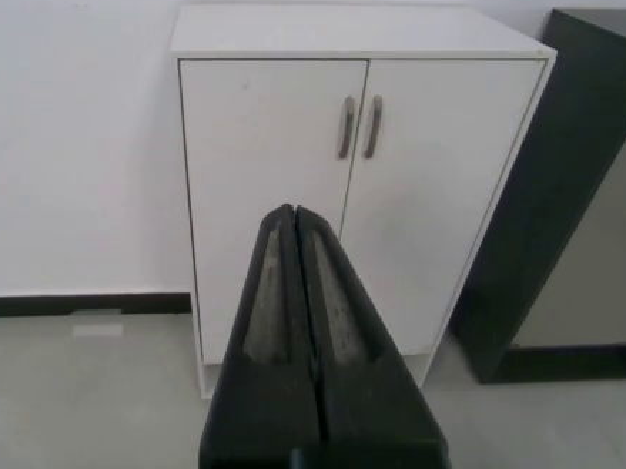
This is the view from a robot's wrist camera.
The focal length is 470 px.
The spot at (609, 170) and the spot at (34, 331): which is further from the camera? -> spot at (34, 331)
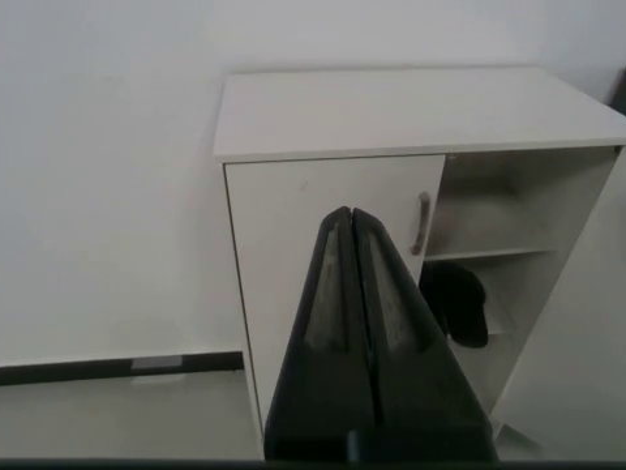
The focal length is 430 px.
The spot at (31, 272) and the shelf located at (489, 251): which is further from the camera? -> spot at (31, 272)
